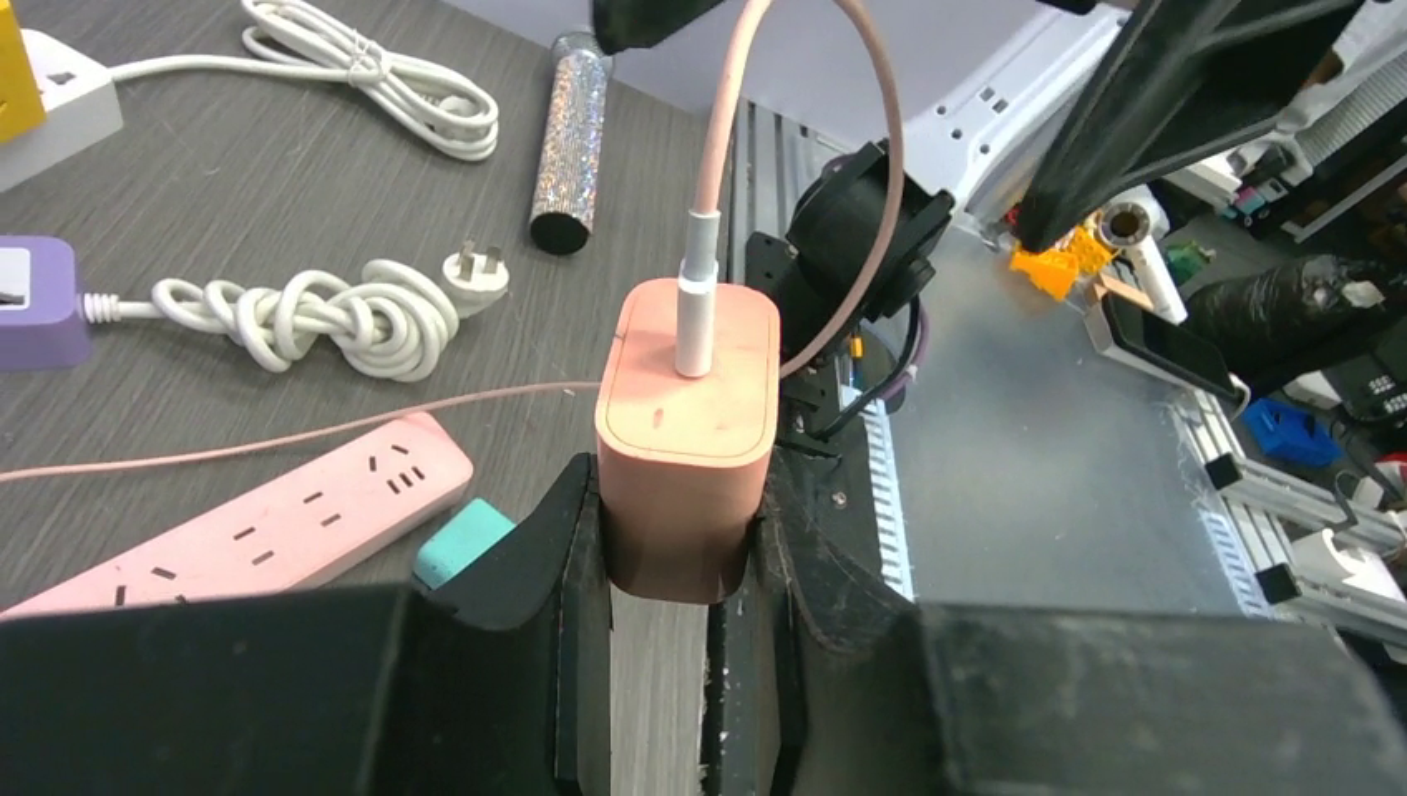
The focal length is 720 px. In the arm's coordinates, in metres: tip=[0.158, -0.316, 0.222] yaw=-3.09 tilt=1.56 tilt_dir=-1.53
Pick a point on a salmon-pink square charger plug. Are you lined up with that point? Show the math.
Salmon-pink square charger plug: at (684, 417)
Spot straight below the gripper: (688, 488)
Error right in the image ≈ -0.016 m
Error up in the image ≈ -0.014 m, ignoring height (the point only appears above the landing spot because of the viewpoint)
Image right, in the arm's axes = (cos(yaw), sin(yaw)) = (cos(-3.09), sin(-3.09)) = (-0.999, -0.052)
Image up, in the arm's axes = (-sin(yaw), cos(yaw)) = (0.052, -0.999)
Move = error right × image right + error up × image up = -0.016 × (-0.999, -0.052) + (-0.014) × (0.052, -0.999) = (0.015, 0.015) m
Target = tip + move = (0.158, -0.316) + (0.015, 0.015) = (0.173, -0.301) m
Length of the move = √(0.015² + 0.015²) = 0.021 m
Lined up (within 0.02 m)? 0.021 ≥ 0.02, so no
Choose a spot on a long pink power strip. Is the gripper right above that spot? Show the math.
Long pink power strip: at (251, 523)
Spot straight below the gripper: (688, 488)
Error right in the image ≈ -0.114 m
Error up in the image ≈ 0.061 m, ignoring height (the point only appears below the landing spot because of the viewpoint)
Image right, in the arm's axes = (cos(yaw), sin(yaw)) = (cos(-3.09), sin(-3.09)) = (-0.999, -0.052)
Image up, in the arm's axes = (-sin(yaw), cos(yaw)) = (0.052, -0.999)
Move = error right × image right + error up × image up = -0.114 × (-0.999, -0.052) + 0.061 × (0.052, -0.999) = (0.117, -0.055) m
Target = tip + move = (0.158, -0.316) + (0.117, -0.055) = (0.275, -0.371) m
Length of the move = √(0.117² + (-0.055)²) = 0.129 m
Lined up (within 0.02 m)? 0.129 ≥ 0.02, so no
